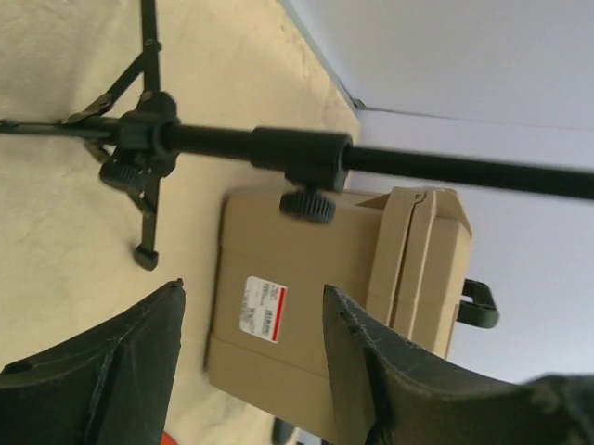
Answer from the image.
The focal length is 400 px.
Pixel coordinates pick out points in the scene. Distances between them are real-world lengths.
Operator: How far off is point 562,332 from point 268,179?
Robot: 64.1 centimeters
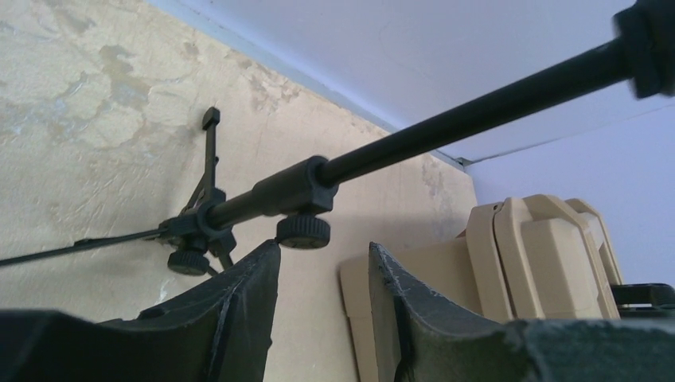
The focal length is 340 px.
Operator: How far off is point 516,189 from point 122,238?
Robot: 74.8 centimeters
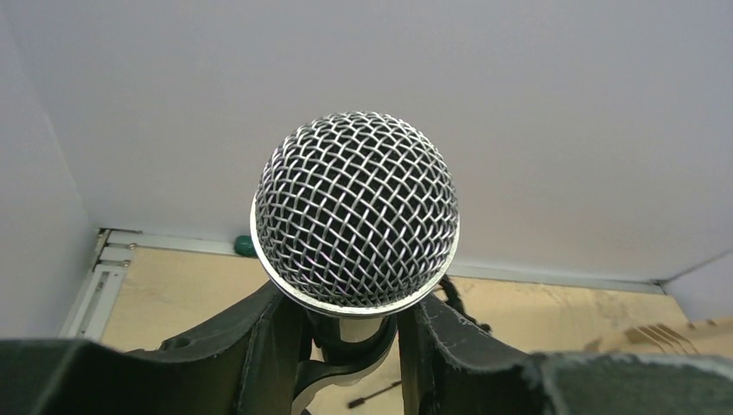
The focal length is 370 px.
Operator: How far off is point 516,18 from point 207,46?
Robot: 30.2 centimeters
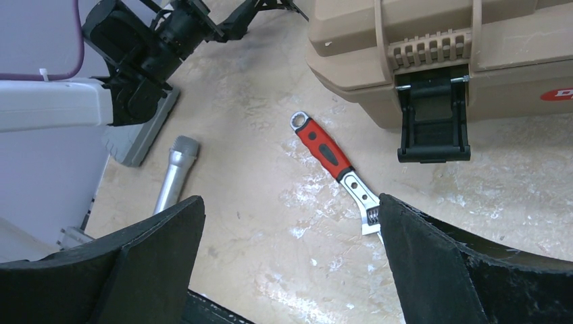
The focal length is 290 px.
Operator: How far off is point 346,207 from point 186,34?
Robot: 34.1 centimeters
